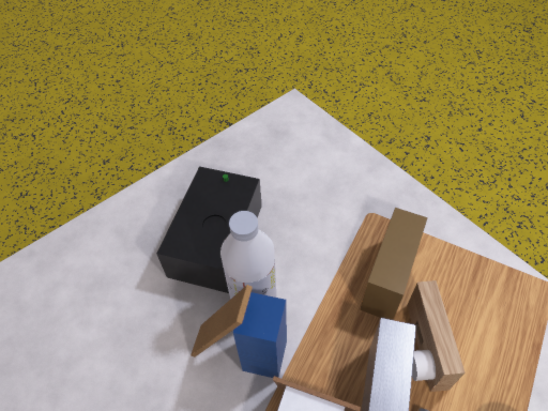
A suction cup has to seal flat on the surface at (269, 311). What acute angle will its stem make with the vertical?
0 deg
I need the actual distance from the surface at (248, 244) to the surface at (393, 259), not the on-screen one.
19 centimetres
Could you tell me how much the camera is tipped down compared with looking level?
54 deg
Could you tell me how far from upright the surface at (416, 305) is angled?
0 deg
